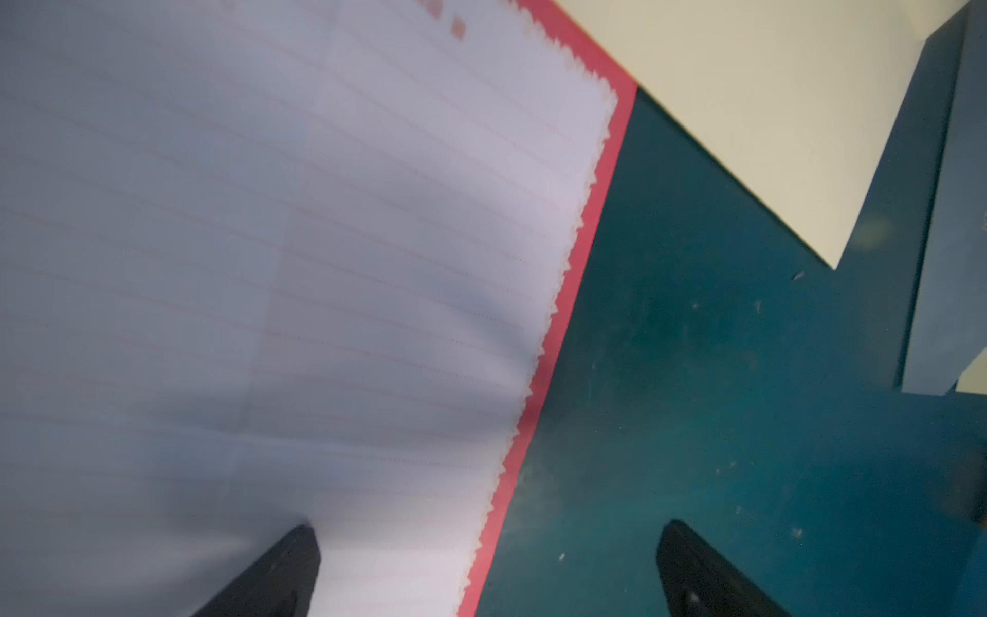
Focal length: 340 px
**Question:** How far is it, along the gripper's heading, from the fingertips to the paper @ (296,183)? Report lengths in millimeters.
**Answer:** 22

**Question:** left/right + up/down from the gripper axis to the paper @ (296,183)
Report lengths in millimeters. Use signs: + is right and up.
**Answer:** -44, 80

